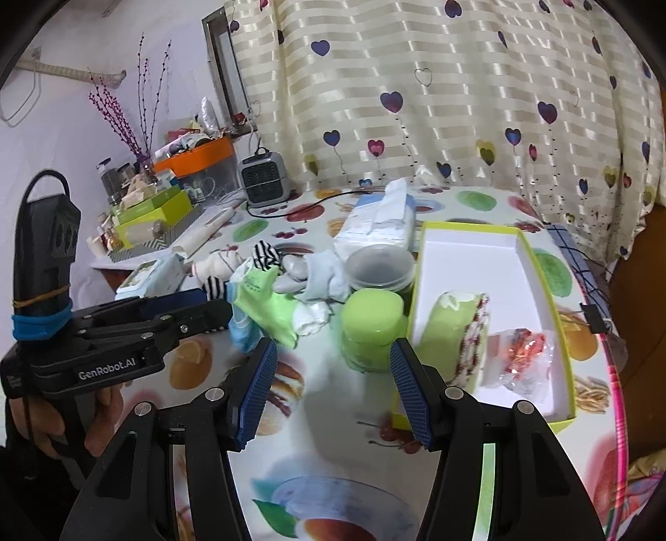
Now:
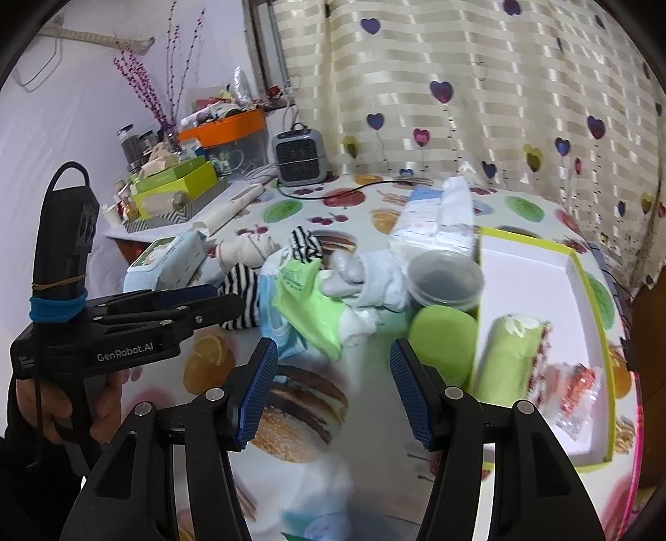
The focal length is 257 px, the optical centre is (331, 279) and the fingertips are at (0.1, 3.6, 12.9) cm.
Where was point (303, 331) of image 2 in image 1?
[265, 326]
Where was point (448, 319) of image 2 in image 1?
[376, 299]
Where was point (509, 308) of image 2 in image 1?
[453, 289]
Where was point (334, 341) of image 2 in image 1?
[291, 331]
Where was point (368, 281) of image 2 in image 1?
[311, 277]
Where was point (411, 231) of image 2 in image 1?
[351, 232]
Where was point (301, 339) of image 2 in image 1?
[263, 332]
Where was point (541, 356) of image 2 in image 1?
[476, 323]
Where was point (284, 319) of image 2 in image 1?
[245, 314]
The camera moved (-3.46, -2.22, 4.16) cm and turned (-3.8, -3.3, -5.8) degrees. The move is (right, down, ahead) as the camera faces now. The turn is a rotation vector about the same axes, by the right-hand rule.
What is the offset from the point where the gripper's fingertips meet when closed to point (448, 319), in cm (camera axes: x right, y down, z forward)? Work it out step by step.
Match in image 1: (376, 299)
Lens distortion: too large to triangulate
Estimated depth: about 16.5 cm
Right of the camera: about 8.2 cm
Down from the camera: about 2.8 cm
Offset = (right, down, depth) - fingertips = (8.2, 2.8, 16.5) - (0.1, 3.6, 12.9) = (8.1, -0.8, 3.6) cm
Between the fingers? no
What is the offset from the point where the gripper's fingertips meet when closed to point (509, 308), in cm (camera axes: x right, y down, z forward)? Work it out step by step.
Match in image 1: (453, 289)
Lens distortion: too large to triangulate
Estimated depth: about 22.6 cm
Right of the camera: about 19.2 cm
Down from the camera: about 3.2 cm
Offset = (right, down, depth) - fingertips = (19.2, 3.2, 22.6) - (0.1, 3.6, 12.9) = (19.1, -0.4, 9.7) cm
Between the fingers? no
